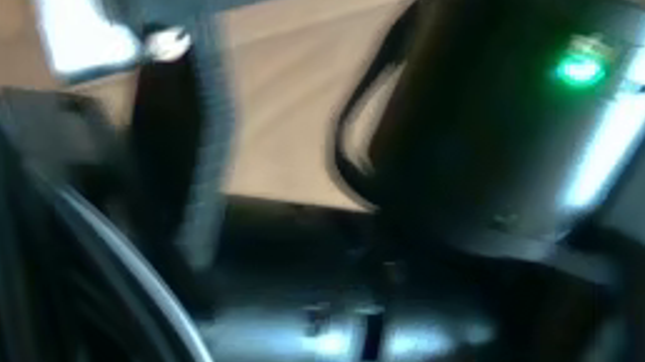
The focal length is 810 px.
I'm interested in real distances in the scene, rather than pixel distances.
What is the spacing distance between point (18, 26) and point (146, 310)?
728 mm

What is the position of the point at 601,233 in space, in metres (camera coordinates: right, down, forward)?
(0.064, 0.013, 0.195)

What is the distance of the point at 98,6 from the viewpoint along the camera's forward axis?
0.131 m

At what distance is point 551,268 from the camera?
20.9 centimetres

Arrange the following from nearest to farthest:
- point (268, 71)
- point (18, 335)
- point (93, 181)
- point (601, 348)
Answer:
point (18, 335) < point (93, 181) < point (601, 348) < point (268, 71)

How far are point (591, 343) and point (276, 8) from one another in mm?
642

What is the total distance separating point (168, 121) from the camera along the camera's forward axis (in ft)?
0.518

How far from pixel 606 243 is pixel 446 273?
0.037 m

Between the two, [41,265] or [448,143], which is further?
[448,143]

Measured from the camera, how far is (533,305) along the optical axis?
0.689ft

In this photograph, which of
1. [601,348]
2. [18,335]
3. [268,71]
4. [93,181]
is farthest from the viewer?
[268,71]

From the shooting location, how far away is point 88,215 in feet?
0.336

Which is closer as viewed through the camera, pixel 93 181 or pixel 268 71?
pixel 93 181

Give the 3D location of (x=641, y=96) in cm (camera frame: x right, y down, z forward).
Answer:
(6.3, -1.7, 17.2)

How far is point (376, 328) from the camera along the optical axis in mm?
188

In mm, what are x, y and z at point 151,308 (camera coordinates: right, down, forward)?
(-21, 16, 99)

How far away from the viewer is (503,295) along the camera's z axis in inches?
8.16

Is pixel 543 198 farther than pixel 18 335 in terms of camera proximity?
Yes

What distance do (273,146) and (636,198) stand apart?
65.0cm

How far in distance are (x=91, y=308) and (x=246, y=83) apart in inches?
28.36

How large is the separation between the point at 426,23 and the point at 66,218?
110 millimetres

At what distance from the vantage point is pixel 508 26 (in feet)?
0.553

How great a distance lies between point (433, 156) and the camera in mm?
180
